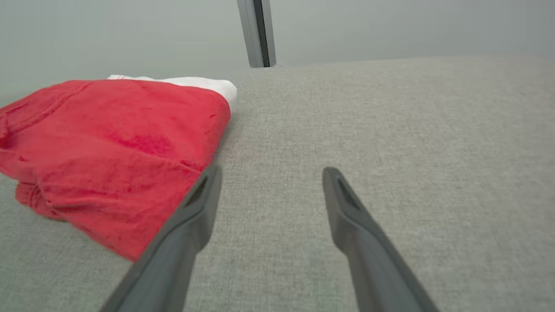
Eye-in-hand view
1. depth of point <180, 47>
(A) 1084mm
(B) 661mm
B
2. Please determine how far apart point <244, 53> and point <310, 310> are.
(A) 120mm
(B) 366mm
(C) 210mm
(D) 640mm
D
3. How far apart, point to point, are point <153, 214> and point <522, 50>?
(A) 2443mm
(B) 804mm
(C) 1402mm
B
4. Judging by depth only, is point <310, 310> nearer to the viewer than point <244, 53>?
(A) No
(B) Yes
B
